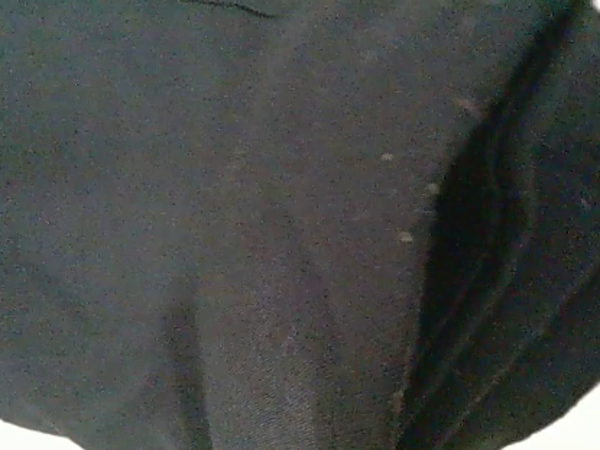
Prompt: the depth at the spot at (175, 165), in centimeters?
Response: 23

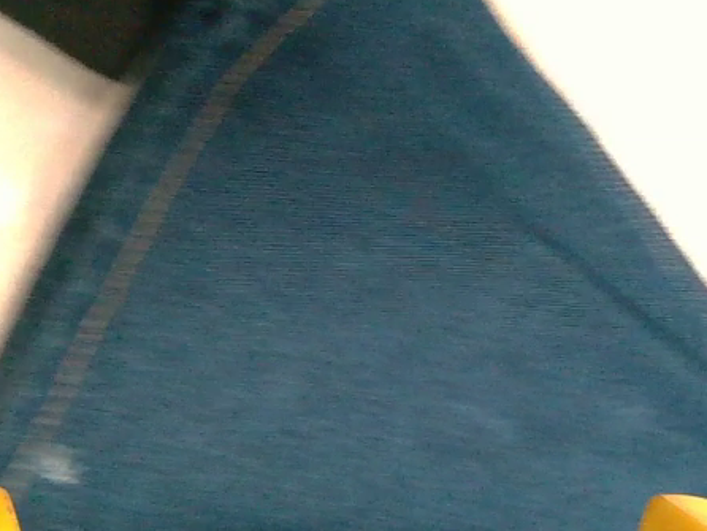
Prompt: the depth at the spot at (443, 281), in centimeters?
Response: 20

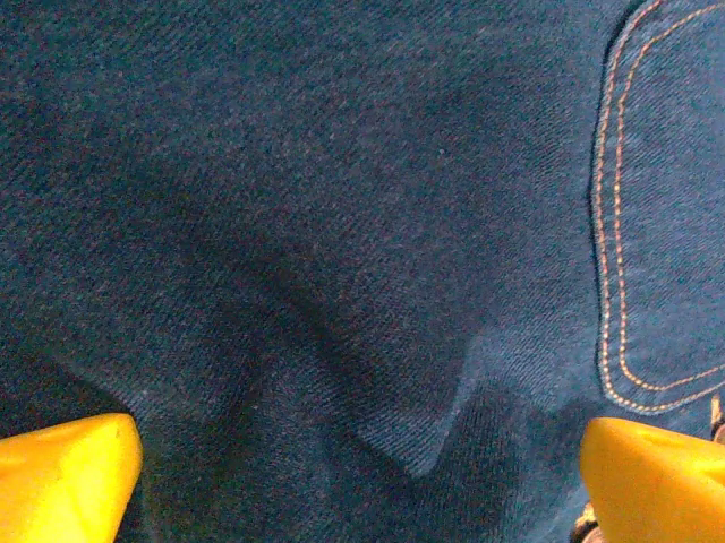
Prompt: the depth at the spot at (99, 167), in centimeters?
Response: 8

